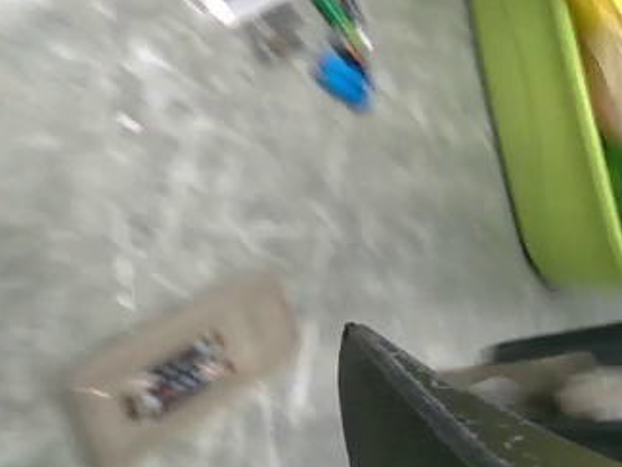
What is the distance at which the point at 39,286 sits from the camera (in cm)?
29.8

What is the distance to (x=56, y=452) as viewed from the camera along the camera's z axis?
0.954 feet

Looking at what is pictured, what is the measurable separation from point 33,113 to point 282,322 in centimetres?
15.3

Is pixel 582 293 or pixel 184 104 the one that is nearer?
pixel 184 104

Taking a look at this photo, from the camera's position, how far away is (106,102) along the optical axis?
339 mm

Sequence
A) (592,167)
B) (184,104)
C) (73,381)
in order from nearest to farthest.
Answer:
(73,381) → (184,104) → (592,167)

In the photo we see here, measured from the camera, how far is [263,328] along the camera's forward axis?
0.357 m

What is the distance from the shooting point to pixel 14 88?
0.305 metres

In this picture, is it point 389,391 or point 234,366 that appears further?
point 234,366

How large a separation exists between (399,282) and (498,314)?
0.117m

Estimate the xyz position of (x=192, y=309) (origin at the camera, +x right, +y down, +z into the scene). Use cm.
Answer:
(-5.4, 3.4, 33.6)

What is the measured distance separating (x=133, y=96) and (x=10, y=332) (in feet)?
0.425

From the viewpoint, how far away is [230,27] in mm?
409

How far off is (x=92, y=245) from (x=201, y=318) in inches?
2.32

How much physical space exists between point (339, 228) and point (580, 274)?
22.3cm

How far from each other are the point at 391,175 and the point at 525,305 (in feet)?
0.568

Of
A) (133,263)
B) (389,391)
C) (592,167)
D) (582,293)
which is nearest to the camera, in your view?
(389,391)

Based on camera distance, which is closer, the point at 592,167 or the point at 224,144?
the point at 224,144

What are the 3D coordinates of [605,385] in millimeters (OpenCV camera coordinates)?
(77, 40, 211)

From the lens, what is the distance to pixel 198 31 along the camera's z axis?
39.1cm

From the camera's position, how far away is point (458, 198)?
0.551 metres

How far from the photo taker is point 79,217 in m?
0.318

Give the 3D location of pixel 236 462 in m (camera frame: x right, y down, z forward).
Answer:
(-0.036, 0.111, 0.360)
